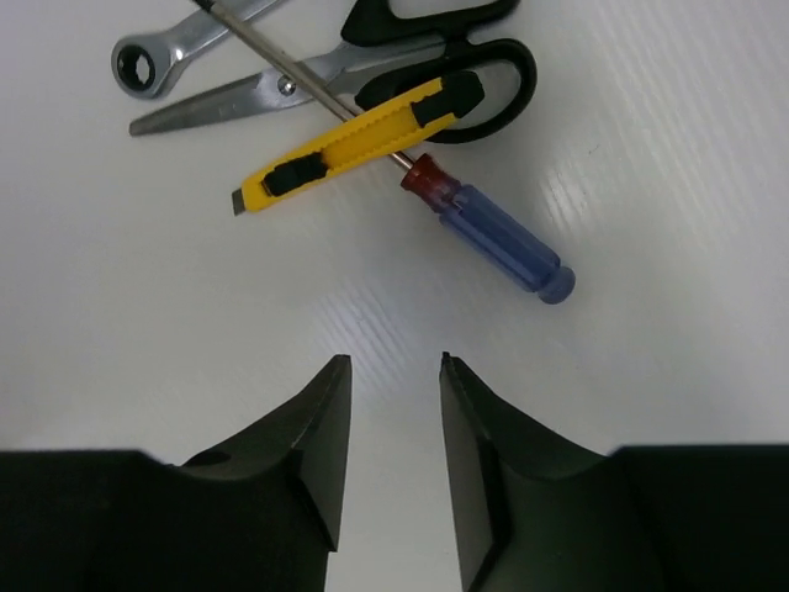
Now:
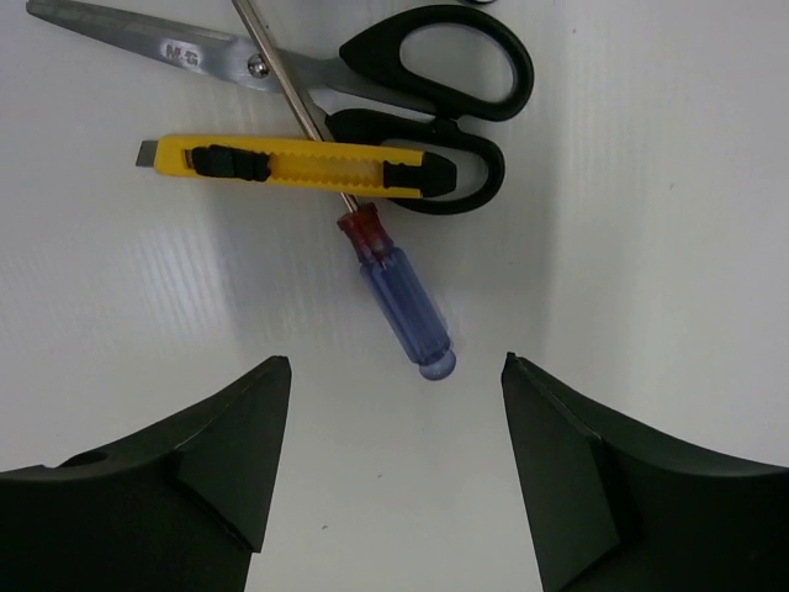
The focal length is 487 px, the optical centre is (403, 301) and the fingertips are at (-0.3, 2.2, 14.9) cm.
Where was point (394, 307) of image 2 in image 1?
[487, 243]
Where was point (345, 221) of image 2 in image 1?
[406, 180]
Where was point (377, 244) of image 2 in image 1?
[443, 188]
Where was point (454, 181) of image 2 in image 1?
[480, 87]
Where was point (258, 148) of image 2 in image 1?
[309, 150]
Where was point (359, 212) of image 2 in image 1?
[415, 167]
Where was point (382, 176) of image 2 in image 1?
[415, 118]
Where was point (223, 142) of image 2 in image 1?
[283, 159]
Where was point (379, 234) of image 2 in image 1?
[441, 179]
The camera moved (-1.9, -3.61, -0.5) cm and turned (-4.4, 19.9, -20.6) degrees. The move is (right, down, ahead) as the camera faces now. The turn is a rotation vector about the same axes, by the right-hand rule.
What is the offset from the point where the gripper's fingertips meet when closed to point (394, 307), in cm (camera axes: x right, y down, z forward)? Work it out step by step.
Same point in image 1: (487, 243)
Lens distortion: small
Corrected for the turn = (487, 243) rotated by (4.4, -19.9, 20.6) degrees = (342, 209)
Parallax in y = 209 − 307 = -98 px
Pixels from centre = 209 − 301 = -92 px
Depth = (focal length × move down − pixels from centre × move ahead) ÷ parallax = (487 × (-3.61) − (-92) × (-0.5)) ÷ (-98) = (-1758.07 − 46) ÷ (-98) = -1804.07 ÷ (-98) = 18.4 cm
Right of the camera = (x − centre x) × depth ÷ focal length = (394 − 403) × 18.4 ÷ 487 = -0.3 cm
Down from the camera = (y − centre y) × depth ÷ focal length = (307 − 301) × 18.4 ÷ 487 = 0.2 cm
Offset = (right, down, depth) − fingertips = (-0.3, 0.2, 18.4) − (-0.3, 2.2, 14.9) = (0.0, -2.0, 3.5) cm
Would the fingertips close on that exact spot? no
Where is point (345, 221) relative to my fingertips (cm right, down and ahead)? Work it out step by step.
Same point in image 1: (406, 180)
Lens distortion: small
Corrected for the turn = (406, 180) rotated by (4.4, -19.9, 20.6) degrees = (286, 111)
Parallax in y = 111 − 221 = -110 px
Pixels from centre = 111 − 301 = -190 px
Depth = (focal length × move down − pixels from centre × move ahead) ÷ parallax = (487 × (-3.61) − (-190) × (-0.5)) ÷ (-110) = (-1758.07 − 95) ÷ (-110) = -1853.07 ÷ (-110) = 16.8 cm
Right of the camera = (x − centre x) × depth ÷ focal length = (345 − 403) × 16.8 ÷ 487 = -2.0 cm
Down from the camera = (y − centre y) × depth ÷ focal length = (221 − 301) × 16.8 ÷ 487 = -2.8 cm
Offset = (right, down, depth) − fingertips = (-2.0, -2.8, 16.8) − (-0.3, 2.2, 14.9) = (-1.7, -5.0, 1.9) cm
Would the fingertips close on that exact spot? no
